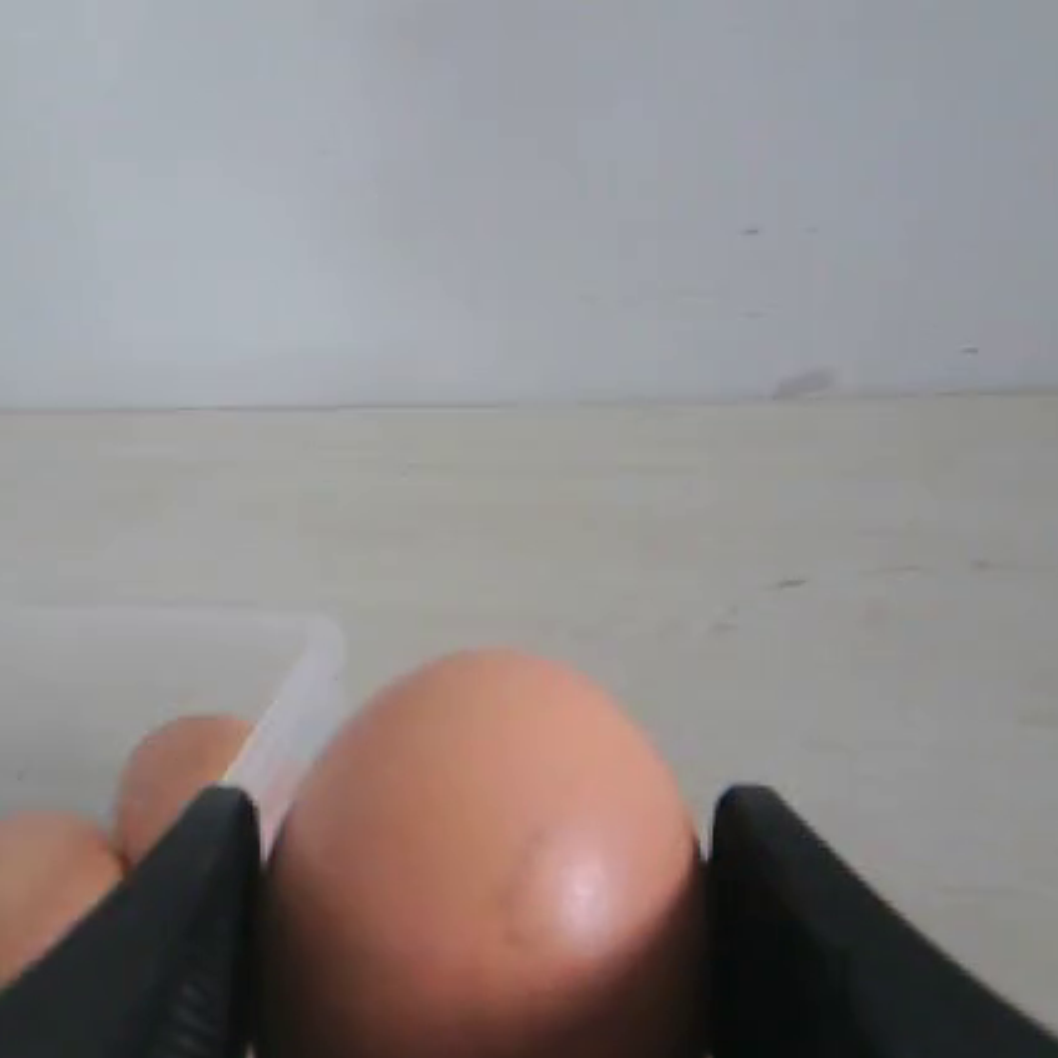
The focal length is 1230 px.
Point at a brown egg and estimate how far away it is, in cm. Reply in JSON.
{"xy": [483, 919], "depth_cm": 9.2}
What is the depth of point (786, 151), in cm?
41.7
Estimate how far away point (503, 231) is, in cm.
47.3
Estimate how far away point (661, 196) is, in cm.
44.3
